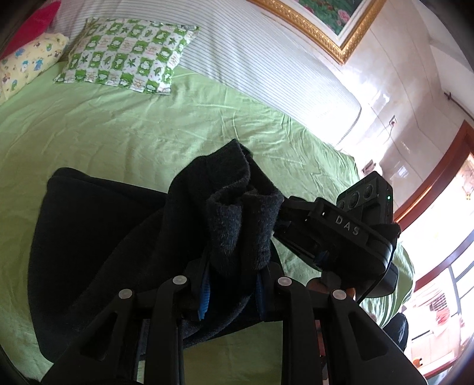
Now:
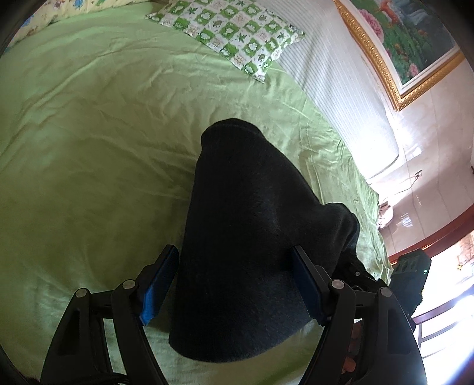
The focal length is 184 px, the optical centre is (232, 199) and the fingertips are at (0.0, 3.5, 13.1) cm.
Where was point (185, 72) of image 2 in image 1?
[76, 125]
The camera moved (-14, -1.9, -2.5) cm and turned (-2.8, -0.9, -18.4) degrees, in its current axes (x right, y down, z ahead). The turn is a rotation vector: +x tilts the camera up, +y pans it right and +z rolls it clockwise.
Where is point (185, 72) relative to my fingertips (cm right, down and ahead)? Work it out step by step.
Same point in image 1: (76, 125)
Lens distortion: too large to triangulate
Depth by eye ≈ 23.2 cm
Right of the camera ≈ -7.5 cm
Down from the camera ≈ -20.0 cm
From the fingertips = (right, down, depth) - fingertips = (-7.5, -20.0, 23.2) - (0.0, 3.5, 13.1) = (-7.5, -23.5, 10.1) cm
If I closed now, would that point be between the fingertips? no
